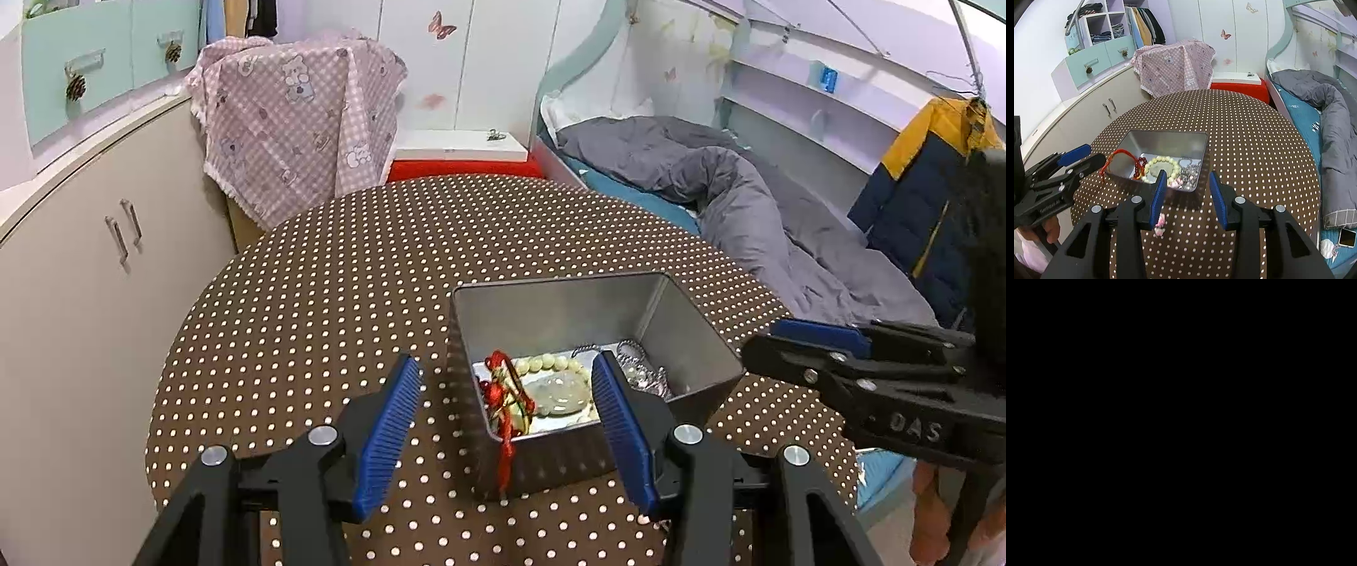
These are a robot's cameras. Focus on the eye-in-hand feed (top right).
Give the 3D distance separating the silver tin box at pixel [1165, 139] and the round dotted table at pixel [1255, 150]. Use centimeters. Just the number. 17
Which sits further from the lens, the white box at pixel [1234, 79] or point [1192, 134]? white box at pixel [1234, 79]
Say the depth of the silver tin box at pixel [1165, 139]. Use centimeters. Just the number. 23
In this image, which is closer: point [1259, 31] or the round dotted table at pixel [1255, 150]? round dotted table at pixel [1255, 150]
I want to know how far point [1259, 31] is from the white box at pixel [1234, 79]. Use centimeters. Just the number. 72
